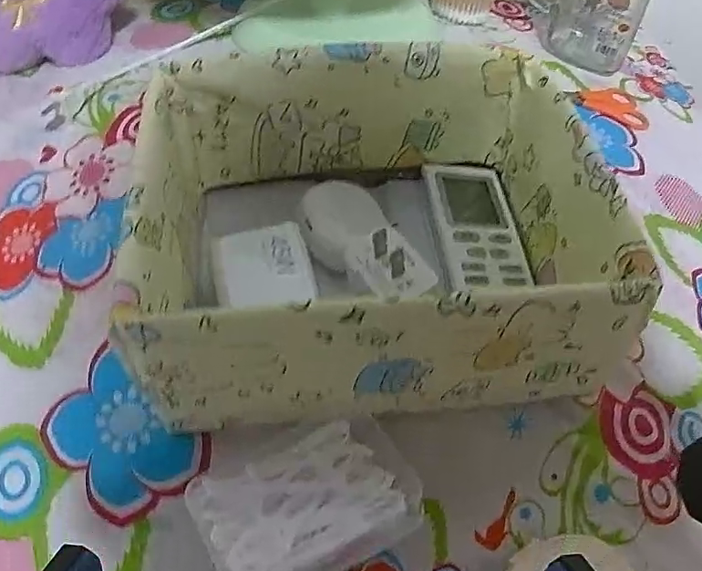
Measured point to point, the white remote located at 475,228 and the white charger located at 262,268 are 11.4 cm apart.
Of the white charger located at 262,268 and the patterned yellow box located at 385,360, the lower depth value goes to the patterned yellow box.
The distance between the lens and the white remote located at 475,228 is 29.0 cm.
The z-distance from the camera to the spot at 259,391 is 21.0 cm.
